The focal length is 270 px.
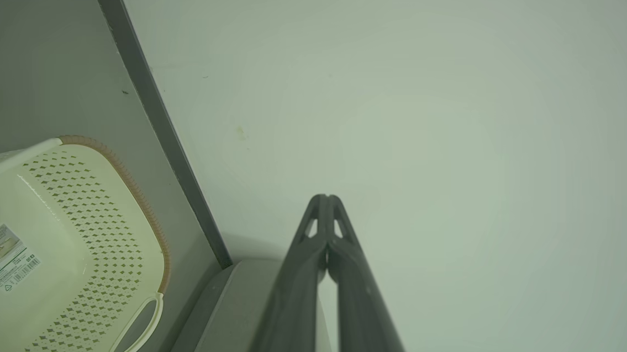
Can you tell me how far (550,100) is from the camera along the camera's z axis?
46.4cm

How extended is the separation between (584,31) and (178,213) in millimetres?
892

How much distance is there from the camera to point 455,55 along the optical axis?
48.7cm

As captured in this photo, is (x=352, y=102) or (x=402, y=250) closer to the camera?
(x=352, y=102)

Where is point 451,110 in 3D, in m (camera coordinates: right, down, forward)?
(0.274, -0.129, 0.528)

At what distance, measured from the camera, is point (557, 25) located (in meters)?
0.417

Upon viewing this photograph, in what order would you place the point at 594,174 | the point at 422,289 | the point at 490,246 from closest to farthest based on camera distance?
the point at 594,174, the point at 490,246, the point at 422,289

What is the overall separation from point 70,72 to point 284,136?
0.401 metres

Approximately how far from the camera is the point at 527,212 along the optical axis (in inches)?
22.04

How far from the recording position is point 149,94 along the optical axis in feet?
1.951

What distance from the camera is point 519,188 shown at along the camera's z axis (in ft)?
1.781

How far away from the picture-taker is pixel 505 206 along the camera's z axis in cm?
56.6

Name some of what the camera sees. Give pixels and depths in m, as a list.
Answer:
- basket (50, 248): 0.409 m

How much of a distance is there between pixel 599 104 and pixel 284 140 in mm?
592

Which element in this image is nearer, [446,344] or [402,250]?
[402,250]

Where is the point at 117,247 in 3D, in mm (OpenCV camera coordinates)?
(-327, 119, 442)

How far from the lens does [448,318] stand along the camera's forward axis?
742 millimetres

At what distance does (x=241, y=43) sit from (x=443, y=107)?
41.2 cm
